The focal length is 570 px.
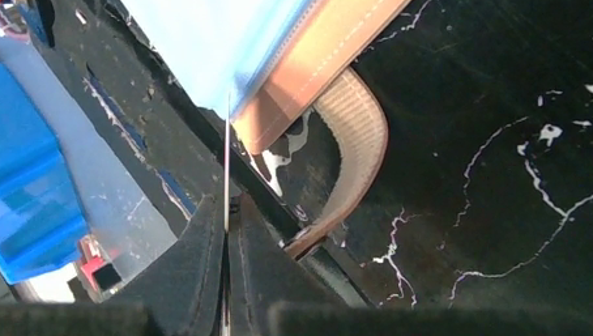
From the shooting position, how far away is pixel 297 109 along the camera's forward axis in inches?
5.73

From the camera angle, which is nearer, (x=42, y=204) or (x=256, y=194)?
(x=256, y=194)

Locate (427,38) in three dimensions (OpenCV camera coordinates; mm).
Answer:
(25, -26, 113)

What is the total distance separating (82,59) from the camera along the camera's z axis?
32.6 centimetres

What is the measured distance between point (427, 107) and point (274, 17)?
3.8 centimetres

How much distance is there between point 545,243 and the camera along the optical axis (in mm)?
120

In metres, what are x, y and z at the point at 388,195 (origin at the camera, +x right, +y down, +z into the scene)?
(0.024, 0.007, 0.153)

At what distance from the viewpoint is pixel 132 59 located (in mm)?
269

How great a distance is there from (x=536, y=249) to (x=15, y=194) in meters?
0.538

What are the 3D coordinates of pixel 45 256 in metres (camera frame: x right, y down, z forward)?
(-0.303, 0.107, 0.658)

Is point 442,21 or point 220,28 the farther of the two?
point 220,28

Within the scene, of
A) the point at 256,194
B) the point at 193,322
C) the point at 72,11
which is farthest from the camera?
the point at 72,11

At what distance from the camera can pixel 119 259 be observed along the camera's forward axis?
624mm

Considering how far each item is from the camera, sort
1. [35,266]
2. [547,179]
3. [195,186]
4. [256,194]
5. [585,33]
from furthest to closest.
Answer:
[35,266] > [195,186] > [256,194] > [547,179] > [585,33]

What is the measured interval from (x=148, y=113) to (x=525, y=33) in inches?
8.61

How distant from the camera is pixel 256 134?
166mm

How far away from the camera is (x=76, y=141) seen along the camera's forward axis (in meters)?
0.476

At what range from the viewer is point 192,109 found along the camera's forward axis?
24.9 cm

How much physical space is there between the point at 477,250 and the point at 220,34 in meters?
0.080

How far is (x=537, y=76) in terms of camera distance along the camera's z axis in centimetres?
10.0

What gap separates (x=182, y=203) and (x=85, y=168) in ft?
0.766

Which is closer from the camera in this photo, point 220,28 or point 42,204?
point 220,28

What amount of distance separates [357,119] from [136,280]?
0.236 ft
